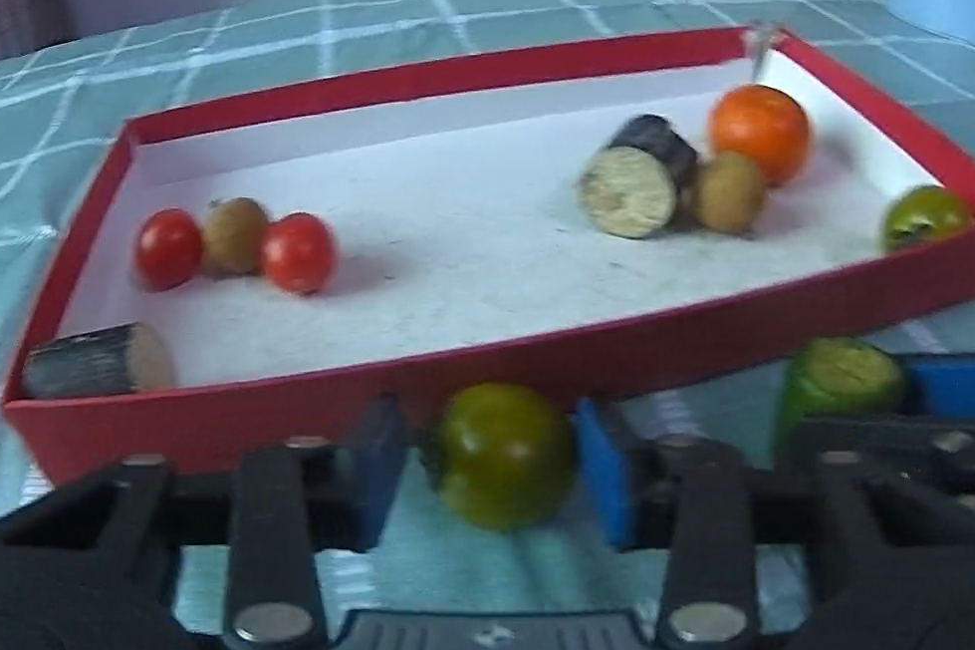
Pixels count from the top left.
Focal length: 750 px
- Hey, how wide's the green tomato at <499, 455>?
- Approximately 3.3 cm
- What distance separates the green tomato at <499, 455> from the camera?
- Approximately 15.0 cm
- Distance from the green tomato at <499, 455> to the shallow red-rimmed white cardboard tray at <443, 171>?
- Approximately 17.9 cm
